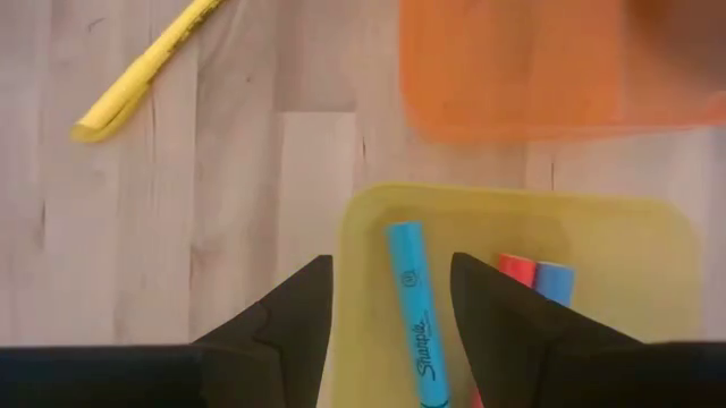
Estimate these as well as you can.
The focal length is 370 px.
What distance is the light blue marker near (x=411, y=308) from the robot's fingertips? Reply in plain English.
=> Straight-line range from the fingertips to the light blue marker near (x=411, y=308): 6.8 centimetres.
